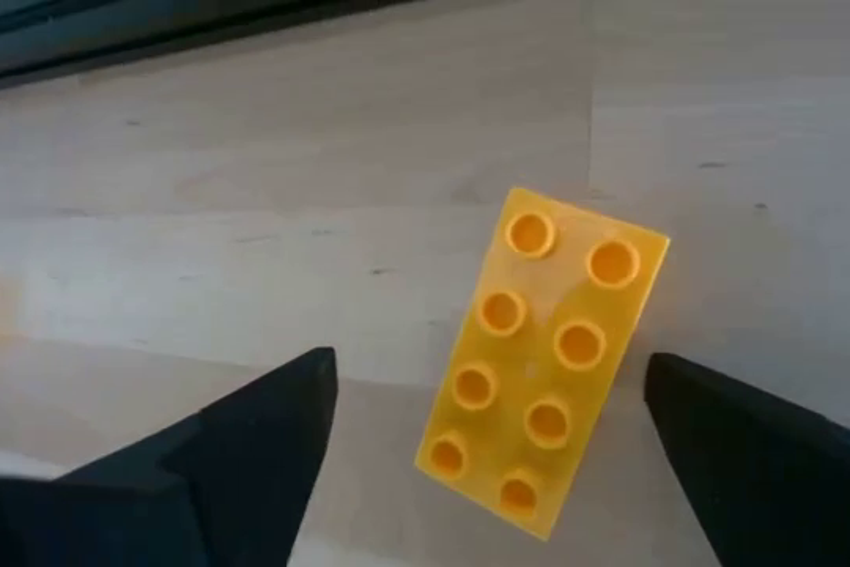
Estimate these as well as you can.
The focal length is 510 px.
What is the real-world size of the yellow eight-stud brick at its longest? 6.2 centimeters or so.
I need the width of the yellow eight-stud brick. Just about 3.1 centimeters.
